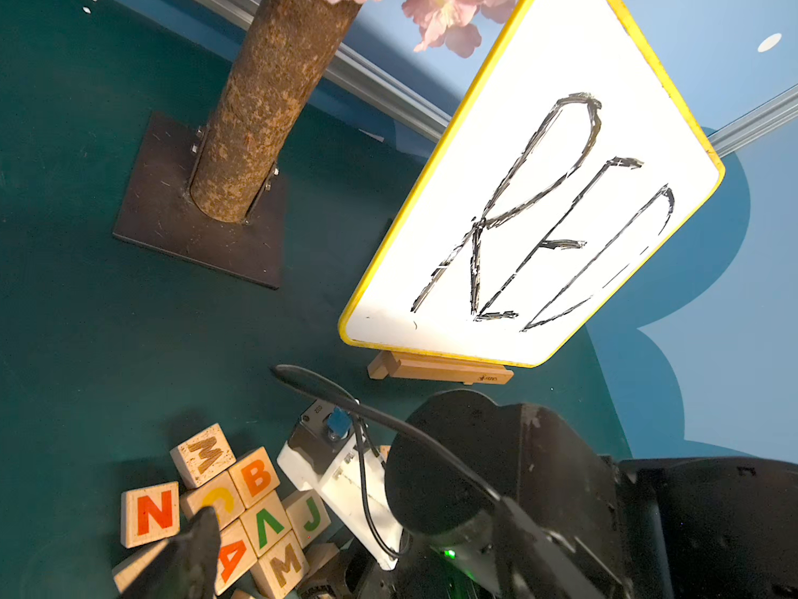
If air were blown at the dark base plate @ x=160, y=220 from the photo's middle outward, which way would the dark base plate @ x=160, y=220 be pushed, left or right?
left
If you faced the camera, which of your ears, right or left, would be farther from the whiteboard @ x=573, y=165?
right
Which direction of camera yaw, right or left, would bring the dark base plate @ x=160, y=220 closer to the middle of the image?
left
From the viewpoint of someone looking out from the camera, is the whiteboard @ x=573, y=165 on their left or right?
right
